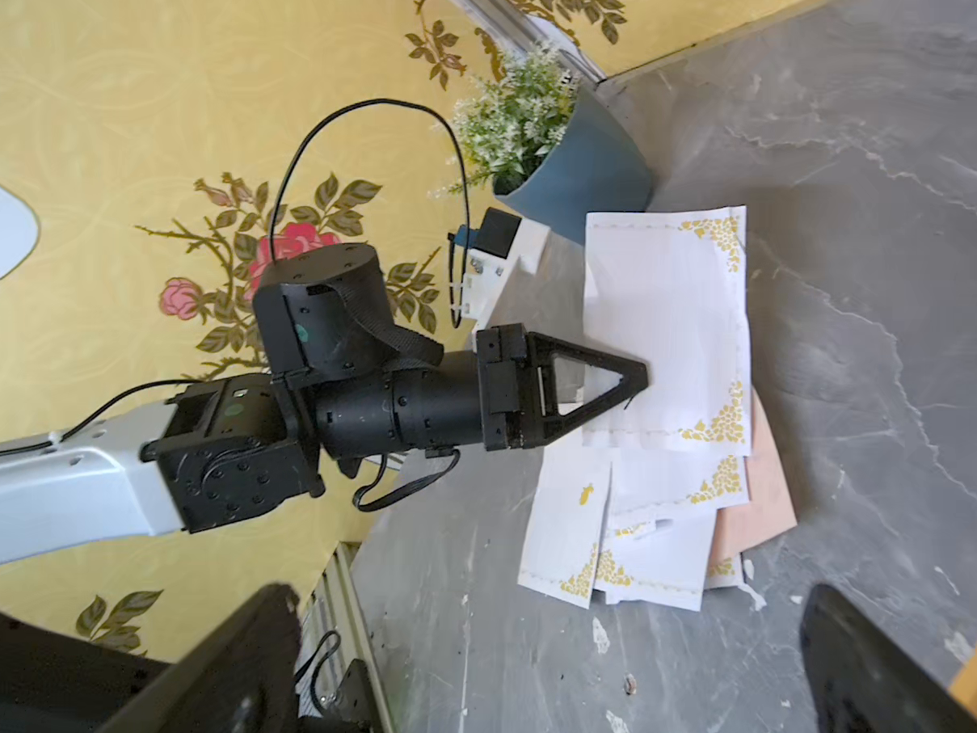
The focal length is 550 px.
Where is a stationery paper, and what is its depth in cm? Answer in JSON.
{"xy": [664, 308], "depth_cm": 31.6}
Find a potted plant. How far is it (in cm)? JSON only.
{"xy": [562, 163], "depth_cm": 48.0}
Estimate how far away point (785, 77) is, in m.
0.48
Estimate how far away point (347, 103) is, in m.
0.71
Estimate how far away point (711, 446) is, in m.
0.33
